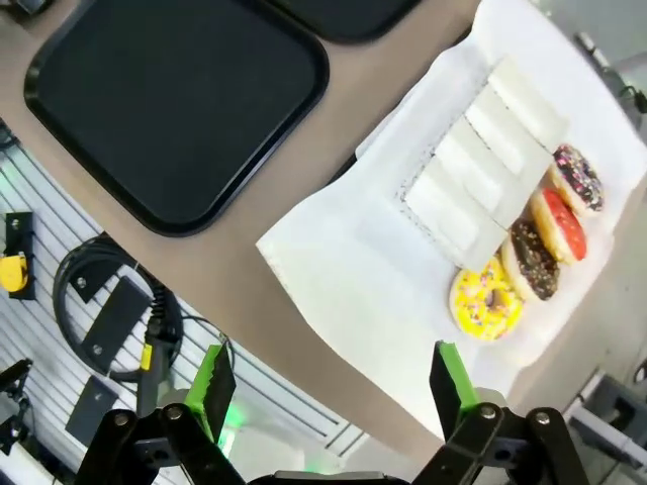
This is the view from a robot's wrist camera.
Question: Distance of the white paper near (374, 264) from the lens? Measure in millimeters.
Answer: Estimated at 291 millimeters.

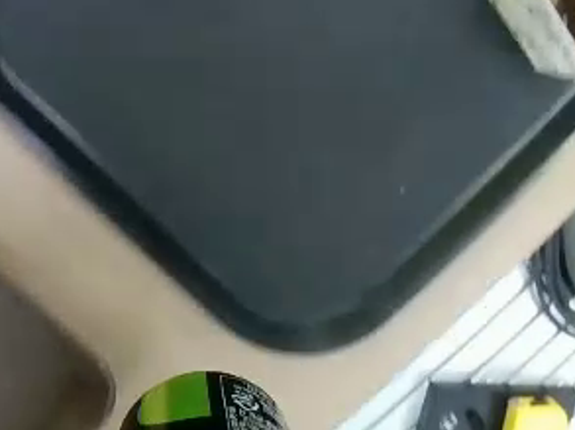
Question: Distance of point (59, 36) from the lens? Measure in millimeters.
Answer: Estimated at 299 millimeters.

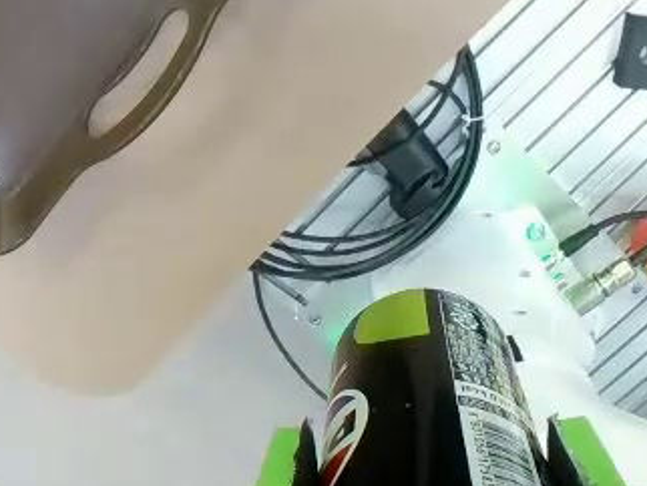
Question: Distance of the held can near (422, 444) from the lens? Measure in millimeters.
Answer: Estimated at 122 millimeters.

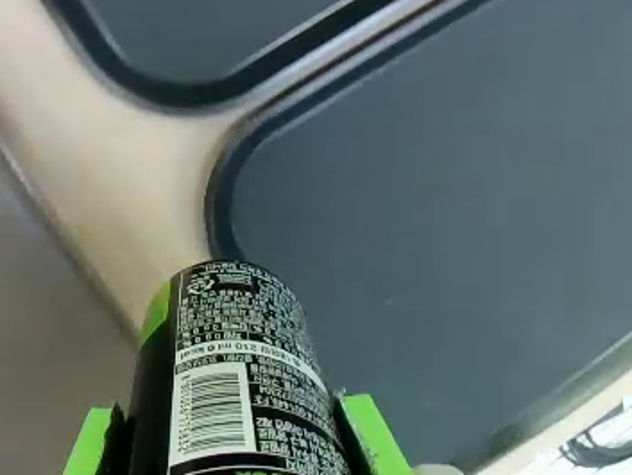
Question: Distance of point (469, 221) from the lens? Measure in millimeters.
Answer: Estimated at 348 millimeters.

